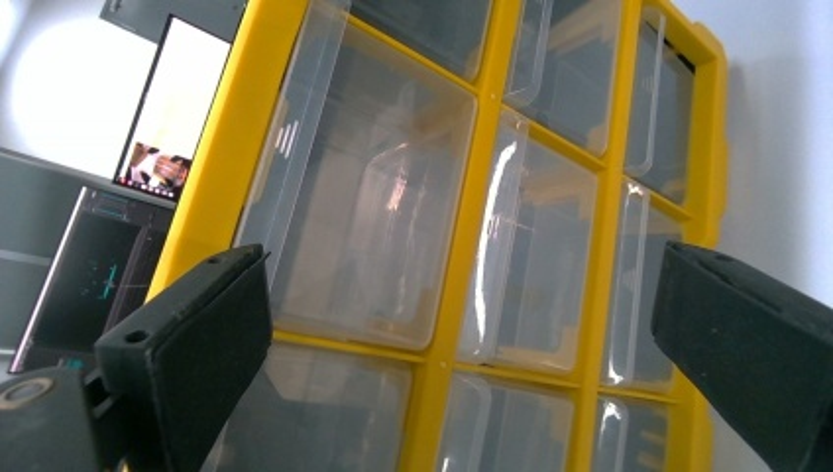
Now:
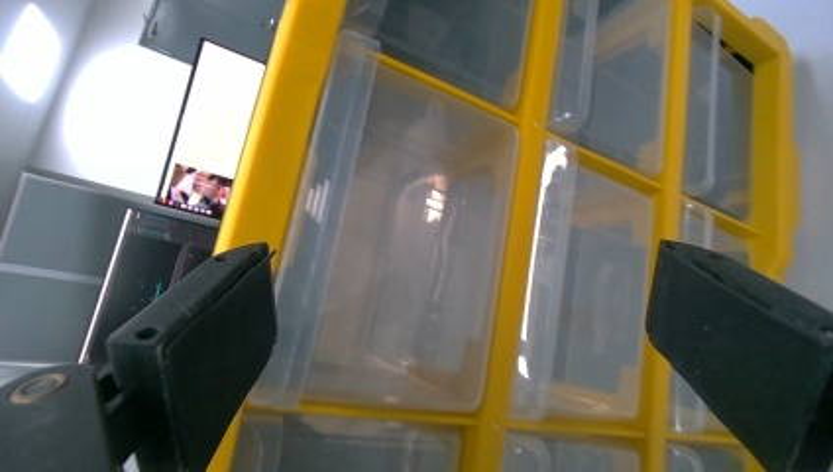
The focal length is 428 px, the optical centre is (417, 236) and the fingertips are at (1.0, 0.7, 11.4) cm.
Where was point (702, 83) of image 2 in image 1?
[646, 75]
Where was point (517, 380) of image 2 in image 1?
[465, 327]
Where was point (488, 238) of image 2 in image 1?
[444, 199]
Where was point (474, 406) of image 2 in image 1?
[423, 344]
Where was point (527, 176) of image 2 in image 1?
[482, 144]
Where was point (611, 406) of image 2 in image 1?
[551, 360]
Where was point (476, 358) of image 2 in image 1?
[428, 305]
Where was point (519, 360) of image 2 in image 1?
[468, 311]
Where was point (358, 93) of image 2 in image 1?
[326, 51]
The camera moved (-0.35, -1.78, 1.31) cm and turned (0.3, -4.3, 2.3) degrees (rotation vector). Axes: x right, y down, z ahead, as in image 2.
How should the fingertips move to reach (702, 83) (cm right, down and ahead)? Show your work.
Match in image 1: (646, 75)
Lens distortion: small
Corrected for the turn = (646, 75) rotated by (-0.3, 4.3, -2.3) degrees = (682, 60)
Parallax in y = 60 - 83 = -23 px
Pixels from centre = 60 - 236 = -176 px
Depth = (focal length * move down - pixels from centre * move ahead) / parallax = (428 * (-1.78) - (-176) * 1.31) / (-23) = (-761.84 - (-230.56)) / (-23) = -531.28 / (-23) = 23.1 cm
Right of the camera: about 15.6 cm
Down from the camera: about -8.3 cm
From the fingertips = (right, down, depth) - fingertips = (15.6, -8.3, 23.1) - (1.0, 0.7, 11.4) = (14.6, -9.0, 11.7) cm
Is that point where the fingertips would close? no
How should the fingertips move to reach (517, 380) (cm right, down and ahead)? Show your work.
Match in image 1: (465, 327)
Lens distortion: small
Corrected for the turn = (465, 327) rotated by (-0.3, 4.3, -2.3) degrees = (502, 328)
Parallax in y = 328 - 380 = -52 px
Pixels from centre = 328 - 236 = 92 px
Depth = (focal length * move down - pixels from centre * move ahead) / parallax = (428 * (-1.78) - 92 * 1.31) / (-52) = (-761.84 - 120.52) / (-52) = -882.36 / (-52) = 17.0 cm
Right of the camera = (x - centre x) * depth / focal length = (517 - 417) * 17.0 / 428 = 4.0 cm
Down from the camera = (y - centre y) * depth / focal length = (380 - 236) * 17.0 / 428 = 5.7 cm
From the fingertips = (right, down, depth) - fingertips = (4.0, 5.7, 17.0) - (1.0, 0.7, 11.4) = (3.0, 5.0, 5.6) cm
Is that point where the fingertips would close? no
